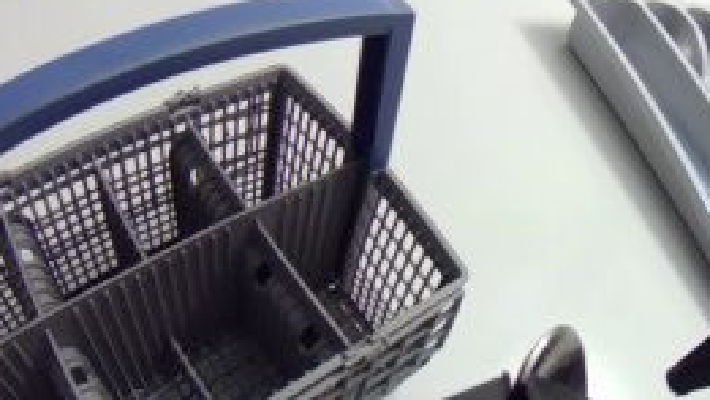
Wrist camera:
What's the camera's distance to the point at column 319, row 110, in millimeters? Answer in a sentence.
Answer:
Along the camera's viewing axis, the point at column 319, row 110 is 297 millimeters out.
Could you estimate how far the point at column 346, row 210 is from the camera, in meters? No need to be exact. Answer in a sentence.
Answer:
Looking through the camera, the point at column 346, row 210 is about 0.30 meters away.
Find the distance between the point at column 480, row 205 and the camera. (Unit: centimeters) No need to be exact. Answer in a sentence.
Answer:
From where the picture was taken, the point at column 480, row 205 is about 43 centimeters away.
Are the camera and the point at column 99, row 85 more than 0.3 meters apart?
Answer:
no
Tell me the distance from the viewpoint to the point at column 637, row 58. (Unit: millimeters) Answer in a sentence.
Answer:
The point at column 637, row 58 appears at a camera distance of 571 millimeters.
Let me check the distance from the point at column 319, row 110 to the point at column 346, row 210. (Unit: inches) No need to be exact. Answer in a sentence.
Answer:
From the point at column 319, row 110 to the point at column 346, row 210 it is 2 inches.
